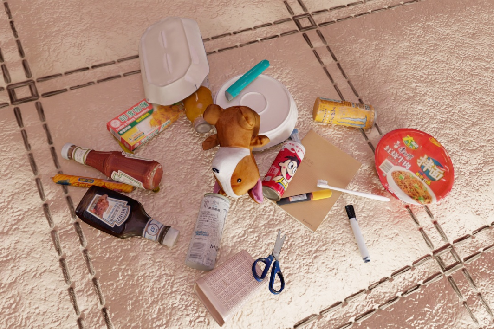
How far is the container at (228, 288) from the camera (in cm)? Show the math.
Edge pixels: (199, 298), (254, 260)
Physical span ~ 12.5 cm
Span in pixels = sqrt((254 - 199)**2 + (298 - 260)**2) = 67 px
Focal length ~ 430 px
Distance = focal length * physical span / span in pixels = 430 * 12.5 / 67 = 80.2 cm
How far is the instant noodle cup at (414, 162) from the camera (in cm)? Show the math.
Edge pixels: (375, 167), (453, 168)
Physical span ~ 18.1 cm
Span in pixels = sqrt((453 - 375)**2 + (168 - 167)**2) = 78 px
Distance = focal length * physical span / span in pixels = 430 * 18.1 / 78 = 99.8 cm
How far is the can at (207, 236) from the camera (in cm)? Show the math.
Edge pixels: (217, 193), (198, 269)
Physical span ~ 15.5 cm
Span in pixels = sqrt((217 - 198)**2 + (269 - 193)**2) = 78 px
Distance = focal length * physical span / span in pixels = 430 * 15.5 / 78 = 85.4 cm
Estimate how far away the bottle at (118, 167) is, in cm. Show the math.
Edge pixels: (61, 150), (161, 179)
Physical span ~ 21.0 cm
Span in pixels = sqrt((161 - 61)**2 + (179 - 150)**2) = 104 px
Distance = focal length * physical span / span in pixels = 430 * 21.0 / 104 = 86.8 cm
